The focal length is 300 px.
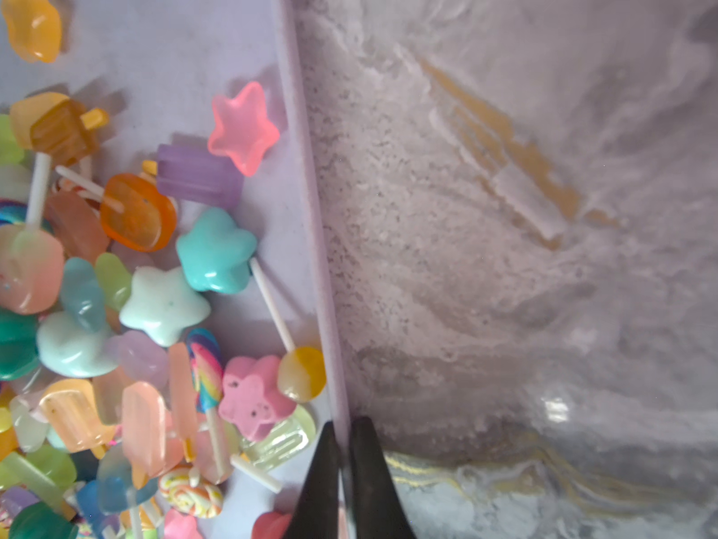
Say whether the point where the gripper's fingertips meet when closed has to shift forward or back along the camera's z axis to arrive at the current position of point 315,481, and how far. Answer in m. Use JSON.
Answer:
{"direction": "back", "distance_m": 0.026}

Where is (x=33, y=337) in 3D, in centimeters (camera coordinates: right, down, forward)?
(-9.4, 1.8, 8.2)

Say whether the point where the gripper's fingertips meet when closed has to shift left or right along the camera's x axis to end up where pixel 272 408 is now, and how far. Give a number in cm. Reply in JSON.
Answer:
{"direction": "left", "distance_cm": 2.0}

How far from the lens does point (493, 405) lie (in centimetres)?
8.6

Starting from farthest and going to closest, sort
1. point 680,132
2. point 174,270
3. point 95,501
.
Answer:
1. point 95,501
2. point 174,270
3. point 680,132

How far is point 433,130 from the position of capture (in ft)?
0.247

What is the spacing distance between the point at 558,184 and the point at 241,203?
0.082 meters

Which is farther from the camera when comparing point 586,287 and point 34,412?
point 34,412

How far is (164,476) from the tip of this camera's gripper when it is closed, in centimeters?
6.9

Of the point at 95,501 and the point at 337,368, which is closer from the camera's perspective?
the point at 337,368

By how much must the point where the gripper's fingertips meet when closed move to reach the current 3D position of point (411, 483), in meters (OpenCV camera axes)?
(0.021, 0.014, 0.002)

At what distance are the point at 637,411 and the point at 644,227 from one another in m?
0.042

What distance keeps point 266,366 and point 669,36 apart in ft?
0.374

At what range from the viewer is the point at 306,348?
0.284 ft

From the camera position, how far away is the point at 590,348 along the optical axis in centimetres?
7.7

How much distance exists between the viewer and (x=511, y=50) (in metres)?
0.068

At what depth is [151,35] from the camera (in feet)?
0.274

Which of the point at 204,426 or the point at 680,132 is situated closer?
the point at 680,132

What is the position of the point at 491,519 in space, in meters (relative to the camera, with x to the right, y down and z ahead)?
(0.039, 0.070, 0.094)

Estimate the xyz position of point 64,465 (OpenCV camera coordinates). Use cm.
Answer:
(-12.0, 7.4, 11.8)

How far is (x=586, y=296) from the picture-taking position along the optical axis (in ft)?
0.246

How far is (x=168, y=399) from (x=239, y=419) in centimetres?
2.6

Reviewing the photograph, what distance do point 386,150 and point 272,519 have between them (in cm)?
12.2

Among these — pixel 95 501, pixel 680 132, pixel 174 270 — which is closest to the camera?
pixel 680 132

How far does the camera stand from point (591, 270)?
0.074 meters

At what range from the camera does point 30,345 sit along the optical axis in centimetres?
8.2

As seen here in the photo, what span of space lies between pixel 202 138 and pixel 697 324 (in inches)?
5.11
